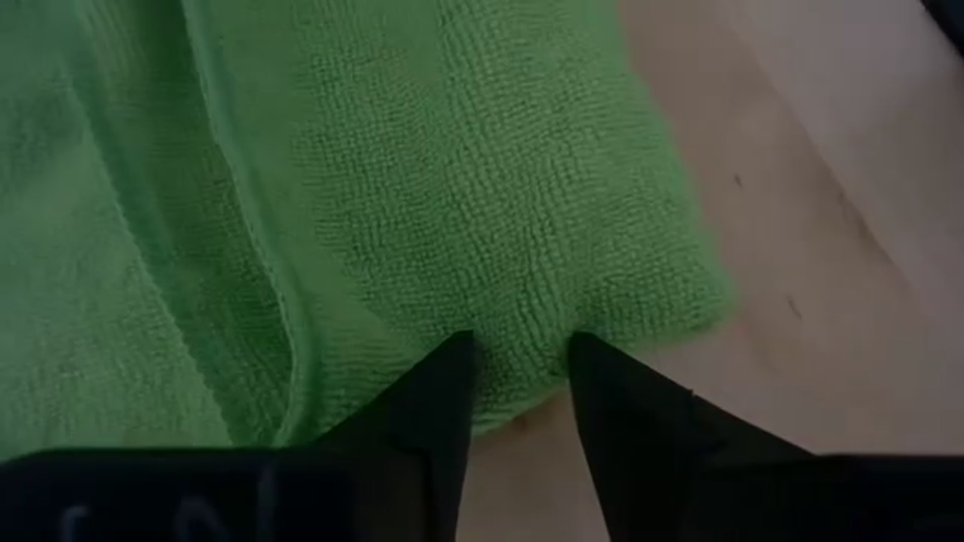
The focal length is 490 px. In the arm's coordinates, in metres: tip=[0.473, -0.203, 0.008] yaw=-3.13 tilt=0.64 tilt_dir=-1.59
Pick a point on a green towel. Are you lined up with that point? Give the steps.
Green towel: pixel (323, 181)
Where the gripper would land if lowered vertically: (530, 361)
Error right in the picture ≈ -0.050 m
Error up in the picture ≈ 0.042 m
Picture right, in the arm's axes = (cos(yaw), sin(yaw)) = (cos(-3.13), sin(-3.13)) = (-1.000, -0.012)
Picture up, in the arm's axes = (-sin(yaw), cos(yaw)) = (0.012, -1.000)
Move = error right * picture right + error up * picture up = -0.050 * (-1.000, -0.012) + 0.042 * (0.012, -1.000) = (0.051, -0.041) m
Goal = tip + move = (0.473, -0.203) + (0.051, -0.041) = (0.524, -0.244) m
Length of the move = sqrt(0.051^2 + (-0.041)^2) = 0.065 m
Lined up (within 0.02 m)? 0.065 >= 0.02, so no
